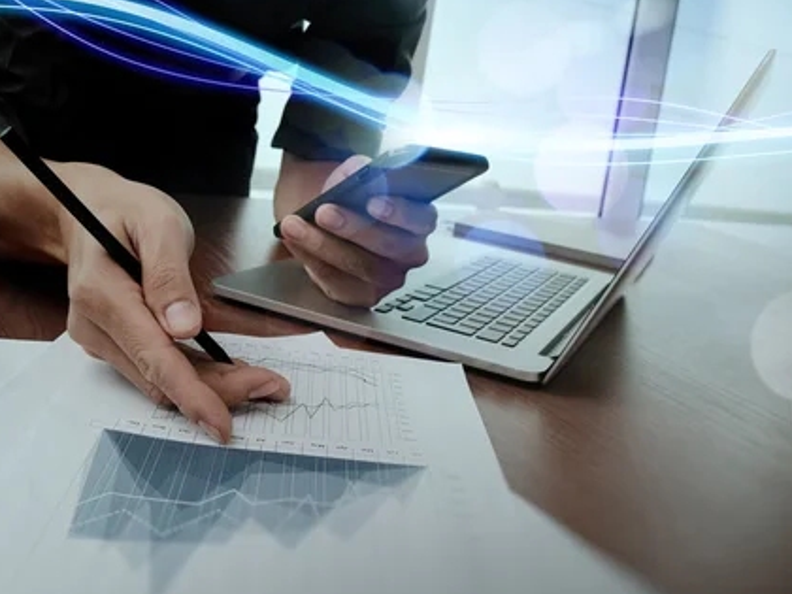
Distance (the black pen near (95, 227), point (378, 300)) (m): 0.218
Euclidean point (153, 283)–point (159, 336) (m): 0.036
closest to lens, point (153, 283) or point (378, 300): point (153, 283)
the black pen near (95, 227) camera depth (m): 0.504
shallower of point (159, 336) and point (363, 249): point (159, 336)
